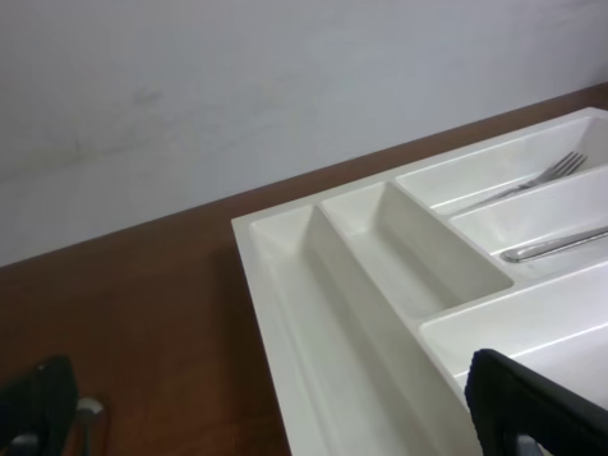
**If this image were projected onto a see-through screen, is the spoon located at (547, 247) on the right or left for viewers behind the screen?**
left

**Which gripper side, right or left, should face away from the spoon located at (547, 247) for a sideways push, as the camera sees it?**
left

